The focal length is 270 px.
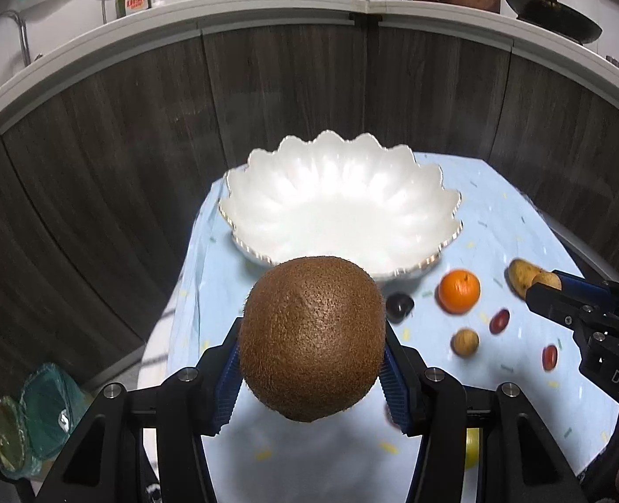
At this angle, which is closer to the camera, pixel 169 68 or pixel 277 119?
pixel 169 68

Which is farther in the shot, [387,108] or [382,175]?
[387,108]

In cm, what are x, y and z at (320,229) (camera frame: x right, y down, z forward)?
(1.3, -2.7, 33.8)

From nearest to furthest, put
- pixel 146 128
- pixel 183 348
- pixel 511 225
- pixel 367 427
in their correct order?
pixel 367 427 < pixel 183 348 < pixel 511 225 < pixel 146 128

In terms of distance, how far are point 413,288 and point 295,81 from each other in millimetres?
505

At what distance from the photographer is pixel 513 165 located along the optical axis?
1.464 ft

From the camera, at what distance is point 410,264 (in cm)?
27.4

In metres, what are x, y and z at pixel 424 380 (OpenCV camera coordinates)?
(0.034, 0.039, 0.069)

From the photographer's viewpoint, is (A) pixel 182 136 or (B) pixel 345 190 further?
(A) pixel 182 136

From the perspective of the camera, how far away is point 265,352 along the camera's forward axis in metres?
0.079

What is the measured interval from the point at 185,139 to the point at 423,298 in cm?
47.6

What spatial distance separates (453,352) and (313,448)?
15.5 cm

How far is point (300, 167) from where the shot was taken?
1.285 feet

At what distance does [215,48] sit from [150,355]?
1.625 feet

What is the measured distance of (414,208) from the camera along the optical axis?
1.130ft

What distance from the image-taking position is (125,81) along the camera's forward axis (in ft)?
0.982

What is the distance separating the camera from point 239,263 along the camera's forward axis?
12.03 inches

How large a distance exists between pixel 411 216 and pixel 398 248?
0.202 feet

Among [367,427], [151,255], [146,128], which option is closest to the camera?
[367,427]

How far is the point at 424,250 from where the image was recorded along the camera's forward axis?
0.278 m

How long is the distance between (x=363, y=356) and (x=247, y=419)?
0.550ft

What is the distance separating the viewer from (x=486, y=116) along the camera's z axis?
44.0 cm

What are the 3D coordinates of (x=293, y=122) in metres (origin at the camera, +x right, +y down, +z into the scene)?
(-0.037, -0.304, 0.583)
